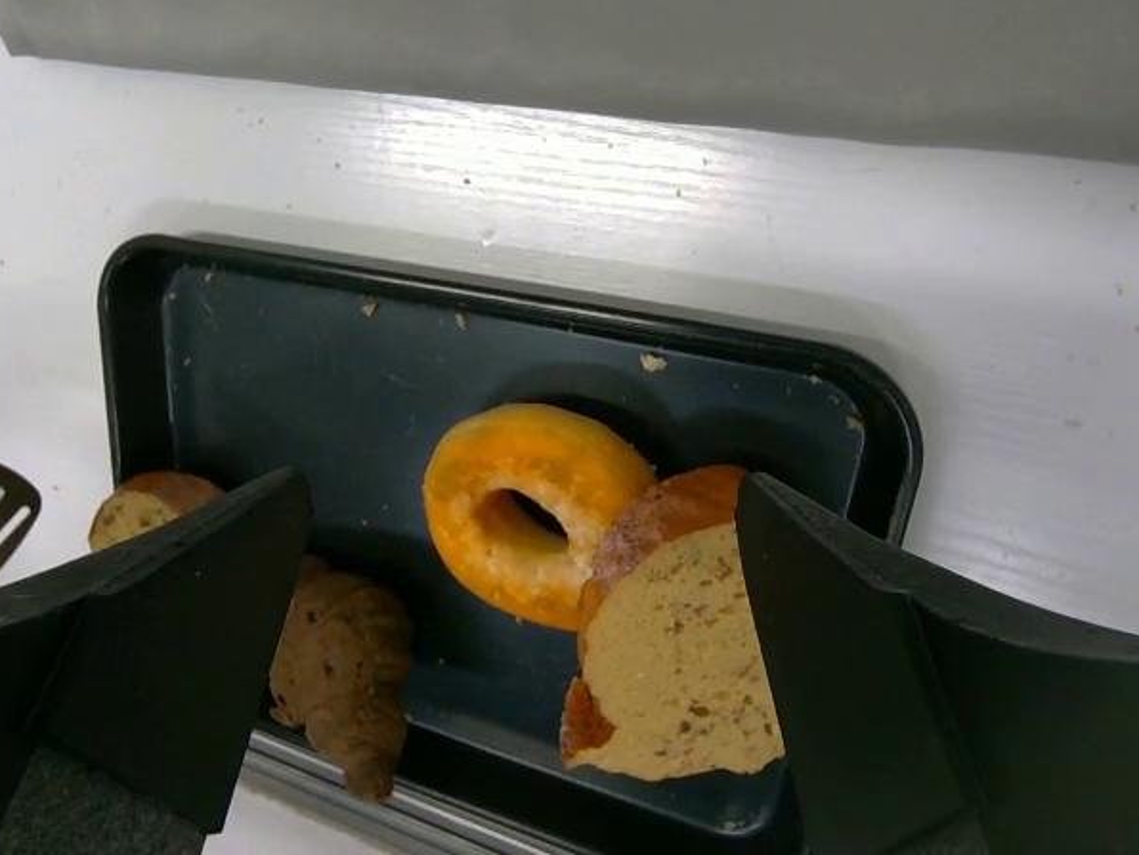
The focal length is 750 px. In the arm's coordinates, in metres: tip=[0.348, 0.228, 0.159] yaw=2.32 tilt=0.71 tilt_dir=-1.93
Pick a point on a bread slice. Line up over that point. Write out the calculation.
Bread slice: pixel (669, 701)
Going straight down, the gripper lands at: (670, 355)
Offset right in the image ≈ 0.015 m
Offset up in the image ≈ -0.112 m
Image right, in the arm's axes = (cos(yaw), sin(yaw)) = (cos(2.32), sin(2.32)) = (-0.681, 0.732)
Image up, in the arm's axes = (-sin(yaw), cos(yaw)) = (-0.732, -0.681)
Move = offset right × image right + offset up × image up = 0.015 × (-0.681, 0.732) + (-0.112) × (-0.732, -0.681) = (0.072, 0.087) m
Goal = tip + move = (0.348, 0.228) + (0.072, 0.087) = (0.420, 0.315) m
Length of the move = √(0.072² + 0.087²) = 0.113 m
Lined up already (within 0.02 m)? 0.113 ≥ 0.02, so no
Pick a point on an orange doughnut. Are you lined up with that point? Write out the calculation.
Orange doughnut: pixel (551, 454)
Going straight down, the gripper lands at: (670, 355)
Offset right in the image ≈ -0.033 m
Offset up in the image ≈ -0.031 m
Image right, in the arm's axes = (cos(yaw), sin(yaw)) = (cos(2.32), sin(2.32)) = (-0.681, 0.732)
Image up, in the arm's axes = (-sin(yaw), cos(yaw)) = (-0.732, -0.681)
Move = offset right × image right + offset up × image up = -0.033 × (-0.681, 0.732) + (-0.031) × (-0.732, -0.681) = (0.045, -0.003) m
Goal = tip + move = (0.348, 0.228) + (0.045, -0.003) = (0.393, 0.225) m
Length of the move = √(0.045² + (-0.003)²) = 0.045 m
Lined up (within 0.02 m)? 0.045 ≥ 0.02, so no
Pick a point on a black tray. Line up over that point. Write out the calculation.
Black tray: pixel (253, 358)
Going straight down, the gripper lands at: (670, 355)
Offset right in the image ≈ -0.190 m
Offset up in the image ≈ -0.015 m
Image right, in the arm's axes = (cos(yaw), sin(yaw)) = (cos(2.32), sin(2.32)) = (-0.681, 0.732)
Image up, in the arm's axes = (-sin(yaw), cos(yaw)) = (-0.732, -0.681)
Move = offset right × image right + offset up × image up = -0.190 × (-0.681, 0.732) + (-0.015) × (-0.732, -0.681) = (0.140, -0.129) m
Goal = tip + move = (0.348, 0.228) + (0.140, -0.129) = (0.488, 0.099) m
Length of the move = √(0.140² + (-0.129)²) = 0.190 m
Lined up already (within 0.02 m)? 0.190 ≥ 0.02, so no
